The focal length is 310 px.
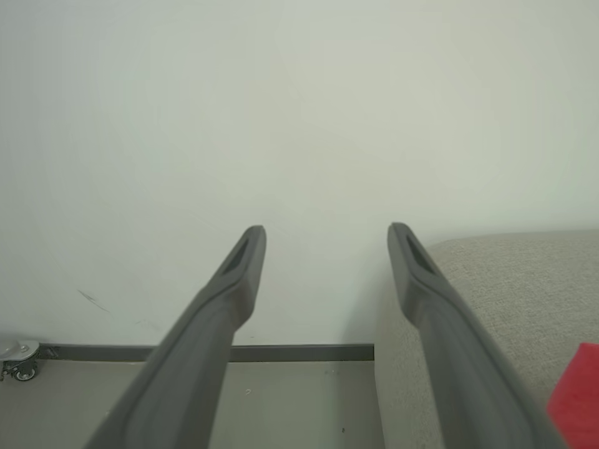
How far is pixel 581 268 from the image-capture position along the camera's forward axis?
27.9 cm

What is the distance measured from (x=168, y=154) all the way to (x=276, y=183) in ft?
0.463

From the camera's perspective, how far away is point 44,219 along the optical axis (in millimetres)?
462

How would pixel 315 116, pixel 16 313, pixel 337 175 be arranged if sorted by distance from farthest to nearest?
pixel 16 313 > pixel 337 175 > pixel 315 116

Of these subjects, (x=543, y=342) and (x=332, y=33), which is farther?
(x=332, y=33)

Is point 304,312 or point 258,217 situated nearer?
point 258,217

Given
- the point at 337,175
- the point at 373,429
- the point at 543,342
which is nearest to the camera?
the point at 543,342

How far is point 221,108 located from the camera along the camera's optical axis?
35.8 centimetres

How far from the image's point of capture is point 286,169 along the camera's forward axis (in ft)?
1.291

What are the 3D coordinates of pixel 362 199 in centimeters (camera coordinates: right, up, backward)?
(8.3, 3.3, -40.9)

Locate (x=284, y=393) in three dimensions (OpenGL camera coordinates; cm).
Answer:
(-2.9, -30.6, -56.5)

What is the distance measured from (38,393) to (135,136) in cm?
56.1

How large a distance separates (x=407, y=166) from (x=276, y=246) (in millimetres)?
214

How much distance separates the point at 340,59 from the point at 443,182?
0.196 metres

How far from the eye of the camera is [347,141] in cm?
36.8

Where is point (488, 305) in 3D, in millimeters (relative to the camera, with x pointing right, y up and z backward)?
(162, -70, -260)

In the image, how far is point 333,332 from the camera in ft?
1.847

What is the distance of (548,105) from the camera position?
0.328 meters

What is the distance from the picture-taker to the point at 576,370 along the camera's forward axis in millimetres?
158

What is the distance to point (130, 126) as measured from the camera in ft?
1.238

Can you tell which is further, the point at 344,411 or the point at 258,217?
the point at 344,411

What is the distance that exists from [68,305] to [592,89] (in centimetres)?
83.1

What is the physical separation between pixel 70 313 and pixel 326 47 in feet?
2.049
